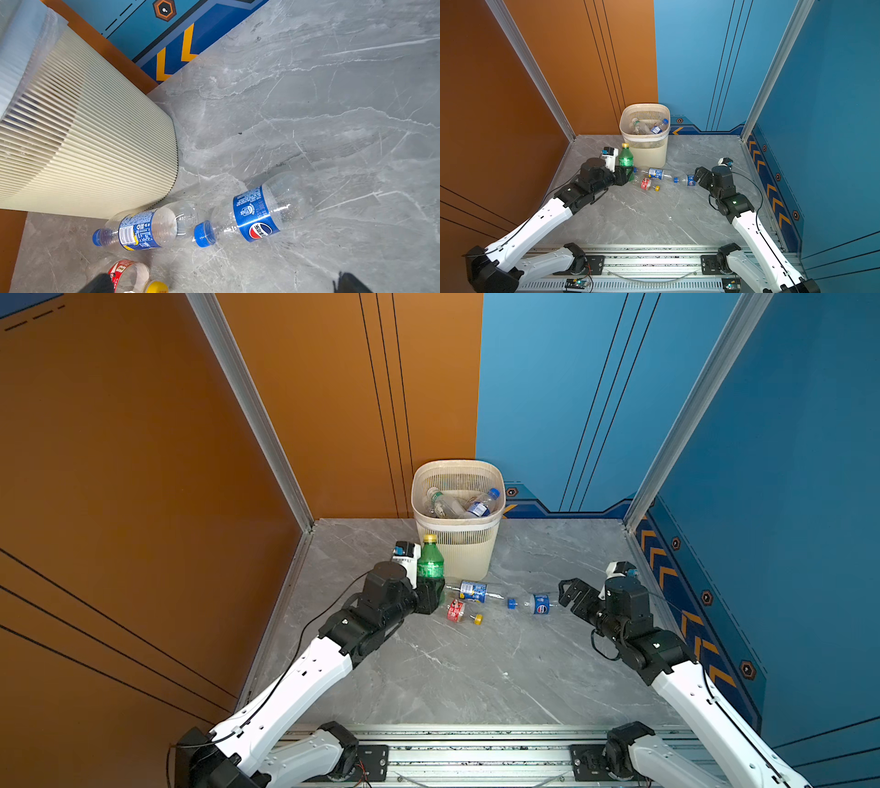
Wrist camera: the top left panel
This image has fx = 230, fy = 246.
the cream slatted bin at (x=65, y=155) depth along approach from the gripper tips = 18.3 cm.
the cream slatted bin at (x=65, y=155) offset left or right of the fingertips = 18.5 cm to the left.
